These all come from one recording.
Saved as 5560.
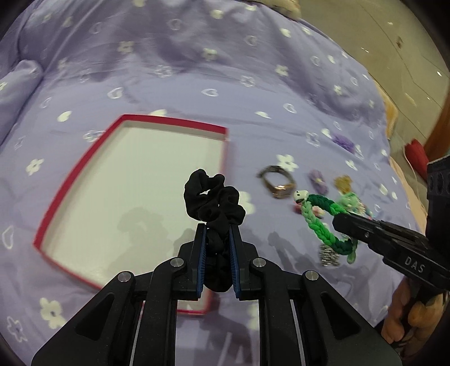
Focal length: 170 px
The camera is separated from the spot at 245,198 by 23.9 cm.
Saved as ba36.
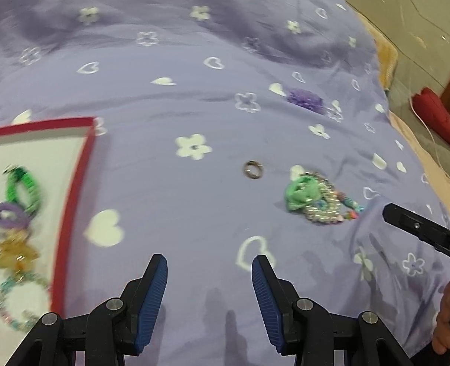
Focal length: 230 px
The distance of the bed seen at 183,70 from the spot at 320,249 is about 36.5 cm.
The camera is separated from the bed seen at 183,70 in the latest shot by 38.2 cm.
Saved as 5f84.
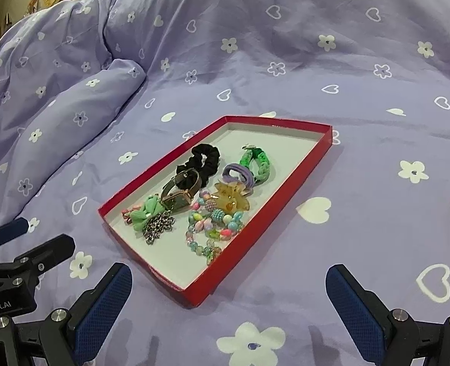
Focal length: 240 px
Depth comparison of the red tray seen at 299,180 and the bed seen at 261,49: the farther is the bed.
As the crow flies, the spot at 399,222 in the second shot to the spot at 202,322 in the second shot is 19.1 cm.
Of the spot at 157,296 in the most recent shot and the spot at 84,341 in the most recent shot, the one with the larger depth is the spot at 157,296 in the most recent shot.
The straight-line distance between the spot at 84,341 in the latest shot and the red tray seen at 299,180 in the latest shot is 24.4 cm.
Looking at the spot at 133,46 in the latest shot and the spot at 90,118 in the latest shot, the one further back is the spot at 133,46 in the latest shot.
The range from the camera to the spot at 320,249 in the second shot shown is 22.7 cm.
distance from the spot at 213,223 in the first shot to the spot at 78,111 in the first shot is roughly 41.2 cm
